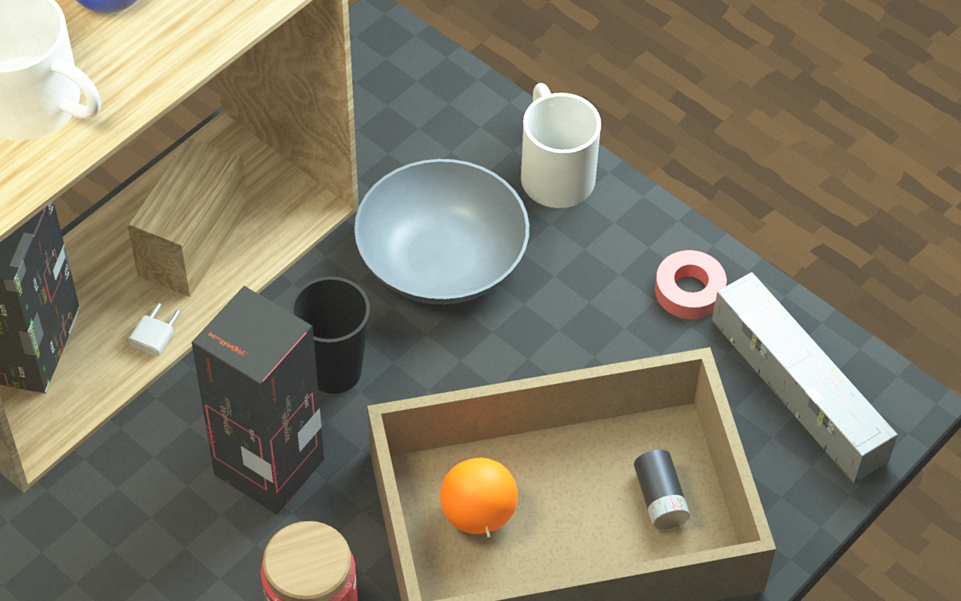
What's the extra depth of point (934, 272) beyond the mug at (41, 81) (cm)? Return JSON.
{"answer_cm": 124}
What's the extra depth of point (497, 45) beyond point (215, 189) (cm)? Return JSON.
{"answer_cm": 114}
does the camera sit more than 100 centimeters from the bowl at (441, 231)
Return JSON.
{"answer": true}
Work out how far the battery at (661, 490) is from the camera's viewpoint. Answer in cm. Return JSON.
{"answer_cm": 181}
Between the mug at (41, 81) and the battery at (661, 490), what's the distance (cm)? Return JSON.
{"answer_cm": 62}
